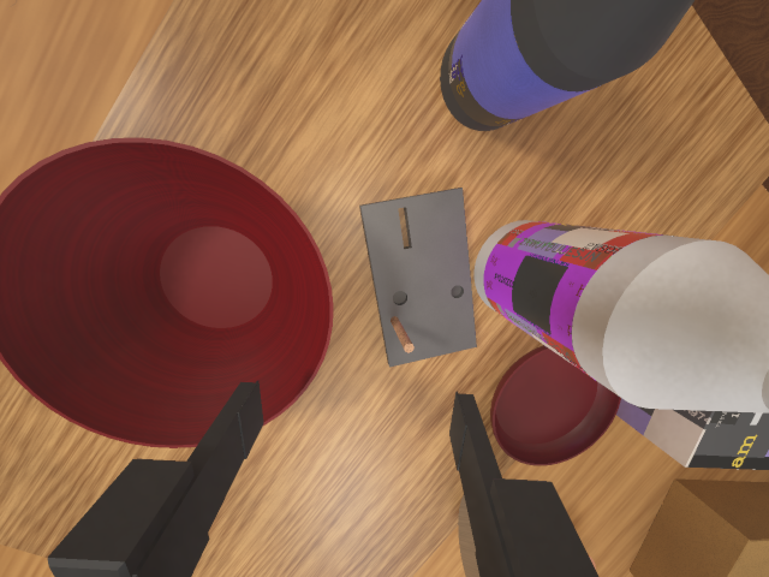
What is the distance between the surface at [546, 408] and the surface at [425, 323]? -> 133 mm
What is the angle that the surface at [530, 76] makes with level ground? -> 90 deg
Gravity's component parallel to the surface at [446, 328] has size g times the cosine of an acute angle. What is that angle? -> 90 deg
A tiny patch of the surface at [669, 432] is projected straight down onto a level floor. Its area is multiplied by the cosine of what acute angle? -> 90 deg
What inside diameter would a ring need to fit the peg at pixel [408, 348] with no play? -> 6 mm
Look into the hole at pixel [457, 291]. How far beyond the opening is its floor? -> 5 mm
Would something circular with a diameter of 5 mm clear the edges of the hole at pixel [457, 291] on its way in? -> yep
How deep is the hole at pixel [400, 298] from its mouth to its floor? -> 4 mm
